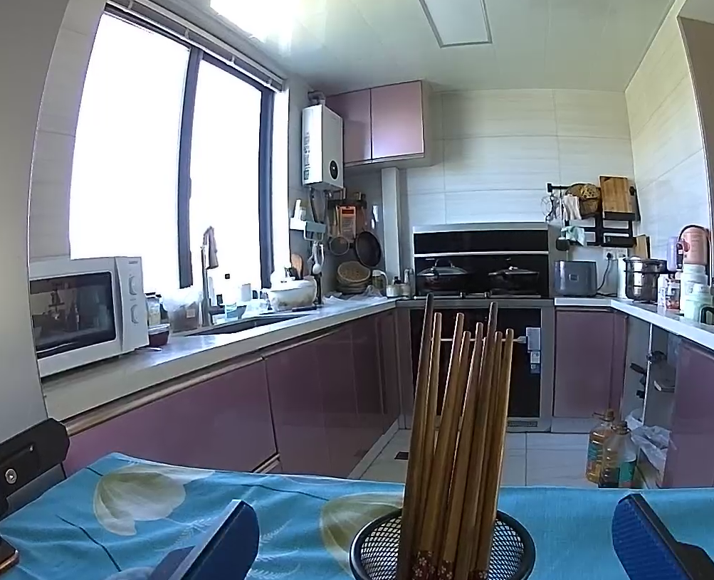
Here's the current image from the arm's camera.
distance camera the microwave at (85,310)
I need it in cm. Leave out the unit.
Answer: 90.6
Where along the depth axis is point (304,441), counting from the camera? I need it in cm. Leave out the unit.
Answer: 147.3
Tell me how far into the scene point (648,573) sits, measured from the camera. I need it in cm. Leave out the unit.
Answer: 6.5
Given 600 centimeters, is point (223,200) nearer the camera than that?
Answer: Yes
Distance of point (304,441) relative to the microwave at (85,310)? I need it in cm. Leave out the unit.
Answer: 89.2
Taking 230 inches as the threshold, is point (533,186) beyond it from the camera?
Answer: No
